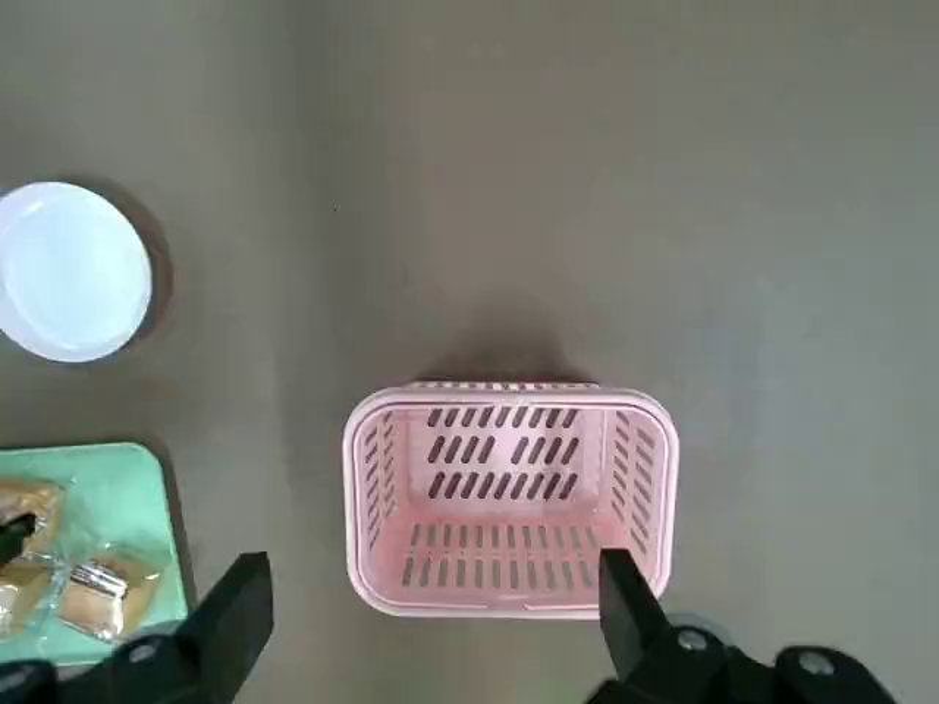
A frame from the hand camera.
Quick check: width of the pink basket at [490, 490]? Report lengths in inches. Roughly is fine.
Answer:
The true width of the pink basket at [490, 490] is 11 inches.
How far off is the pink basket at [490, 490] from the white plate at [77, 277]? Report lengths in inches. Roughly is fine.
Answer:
Taking depth into account, the white plate at [77, 277] and the pink basket at [490, 490] are 20 inches apart.
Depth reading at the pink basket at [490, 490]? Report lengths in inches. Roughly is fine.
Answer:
The distance from the camera to the pink basket at [490, 490] is 25 inches.
